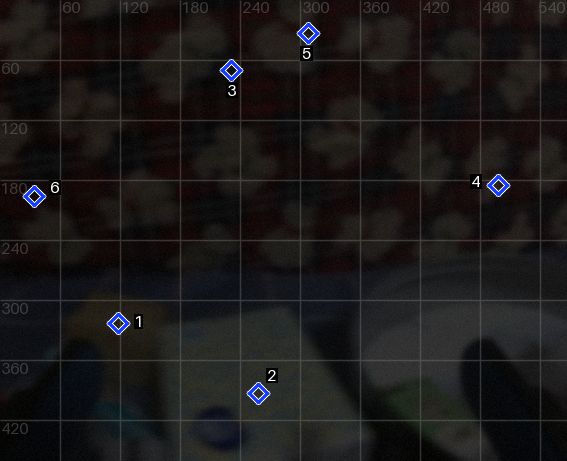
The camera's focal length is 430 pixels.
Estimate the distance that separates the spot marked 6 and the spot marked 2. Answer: 12.5 inches
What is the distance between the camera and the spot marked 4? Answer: 18.8 inches
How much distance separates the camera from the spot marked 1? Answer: 10.6 inches
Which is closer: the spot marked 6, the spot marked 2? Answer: the spot marked 2
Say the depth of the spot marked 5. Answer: 14.6 inches
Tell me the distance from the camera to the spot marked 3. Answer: 14.6 inches
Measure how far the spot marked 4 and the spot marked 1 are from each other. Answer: 17.5 inches
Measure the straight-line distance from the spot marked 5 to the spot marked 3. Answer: 3.2 inches
